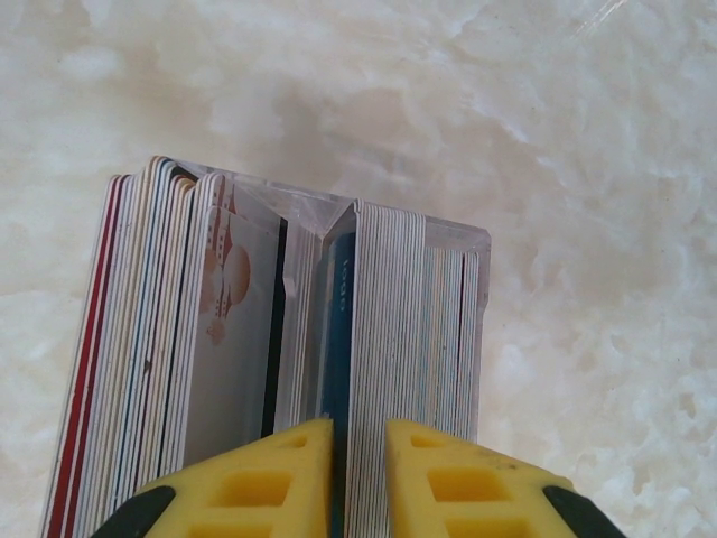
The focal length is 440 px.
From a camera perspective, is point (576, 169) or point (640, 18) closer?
point (576, 169)

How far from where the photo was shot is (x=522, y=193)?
0.676ft

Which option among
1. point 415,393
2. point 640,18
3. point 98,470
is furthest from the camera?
point 640,18

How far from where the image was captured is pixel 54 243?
0.145 meters

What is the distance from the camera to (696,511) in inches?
8.71

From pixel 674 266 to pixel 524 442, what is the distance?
0.130m

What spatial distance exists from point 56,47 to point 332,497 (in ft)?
0.556

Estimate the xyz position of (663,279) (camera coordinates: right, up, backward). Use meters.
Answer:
(0.160, -0.003, -0.229)

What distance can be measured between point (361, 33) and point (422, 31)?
0.030 m

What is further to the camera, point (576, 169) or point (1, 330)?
point (576, 169)

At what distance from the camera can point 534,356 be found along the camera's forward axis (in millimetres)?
200

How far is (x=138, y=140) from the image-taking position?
0.156 m

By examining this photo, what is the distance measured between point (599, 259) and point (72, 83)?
236 millimetres

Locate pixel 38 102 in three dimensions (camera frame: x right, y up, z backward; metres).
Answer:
(-0.108, 0.058, -0.147)

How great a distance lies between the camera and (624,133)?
230 mm

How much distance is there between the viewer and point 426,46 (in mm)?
197

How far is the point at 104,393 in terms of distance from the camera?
82 millimetres
